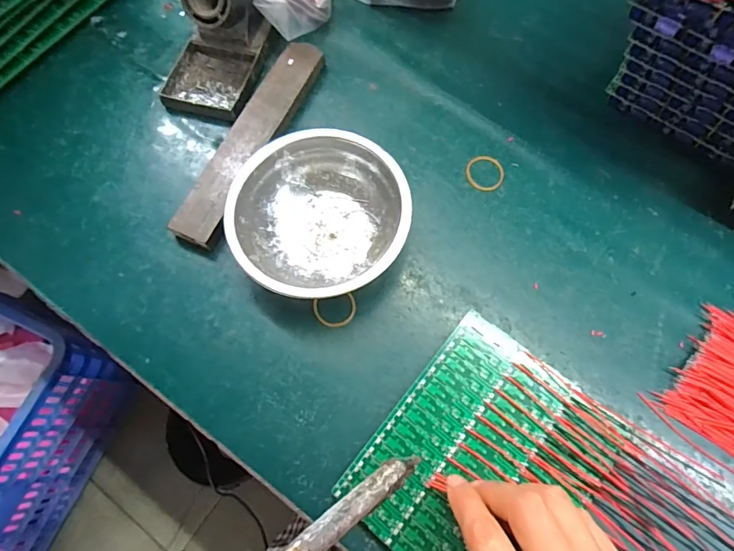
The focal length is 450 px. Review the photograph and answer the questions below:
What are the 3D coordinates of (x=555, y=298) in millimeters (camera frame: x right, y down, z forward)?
(139, 16, 330)

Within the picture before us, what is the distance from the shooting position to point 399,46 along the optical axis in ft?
1.350

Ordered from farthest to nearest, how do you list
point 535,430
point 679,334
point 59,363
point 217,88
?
point 59,363 > point 217,88 > point 679,334 > point 535,430

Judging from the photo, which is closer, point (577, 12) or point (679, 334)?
point (679, 334)

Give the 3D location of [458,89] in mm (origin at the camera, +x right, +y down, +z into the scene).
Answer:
(80, -163, 390)

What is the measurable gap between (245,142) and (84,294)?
168 millimetres

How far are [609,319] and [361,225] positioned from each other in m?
0.194

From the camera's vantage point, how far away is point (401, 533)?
0.275m

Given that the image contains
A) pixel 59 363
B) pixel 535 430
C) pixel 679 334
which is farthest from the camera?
pixel 59 363

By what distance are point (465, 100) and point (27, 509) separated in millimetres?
957

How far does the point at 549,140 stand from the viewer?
37.4cm

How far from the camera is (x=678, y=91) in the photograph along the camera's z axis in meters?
0.336

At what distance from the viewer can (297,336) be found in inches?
12.98

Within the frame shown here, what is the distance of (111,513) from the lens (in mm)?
913

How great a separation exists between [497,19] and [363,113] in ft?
0.541

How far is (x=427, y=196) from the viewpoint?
361 mm

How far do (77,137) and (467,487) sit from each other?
0.409 meters

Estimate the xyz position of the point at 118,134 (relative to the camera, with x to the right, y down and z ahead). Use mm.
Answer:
(-213, -122, 388)

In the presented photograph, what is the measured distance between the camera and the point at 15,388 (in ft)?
3.000

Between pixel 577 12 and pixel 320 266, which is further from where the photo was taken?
pixel 577 12

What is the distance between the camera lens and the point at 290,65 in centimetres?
38.7

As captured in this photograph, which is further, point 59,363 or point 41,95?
point 59,363

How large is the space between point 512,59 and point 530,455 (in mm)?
328
